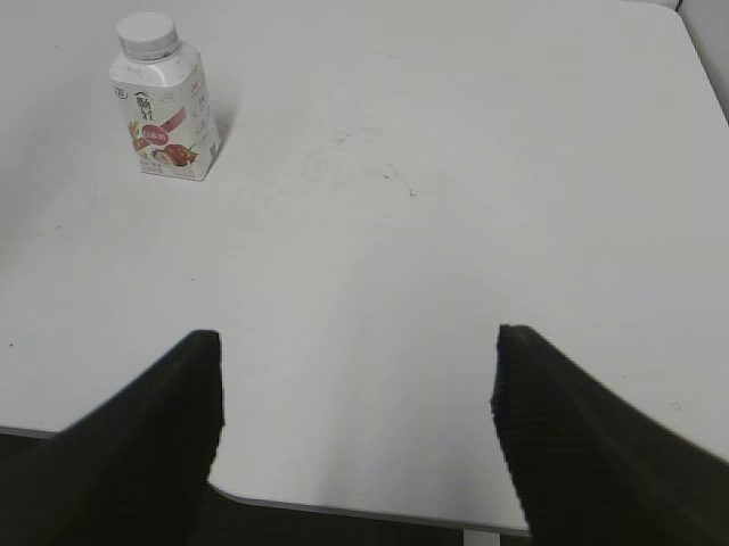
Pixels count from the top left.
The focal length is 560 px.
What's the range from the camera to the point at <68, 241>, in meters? 0.423 meters
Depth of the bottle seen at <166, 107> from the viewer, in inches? 16.1 inches
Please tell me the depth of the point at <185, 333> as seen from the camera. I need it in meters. 0.380 meters
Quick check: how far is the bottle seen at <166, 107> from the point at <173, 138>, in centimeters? 2.9 centimeters
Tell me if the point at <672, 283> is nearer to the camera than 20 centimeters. No
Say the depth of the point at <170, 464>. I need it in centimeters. 9.1 centimeters
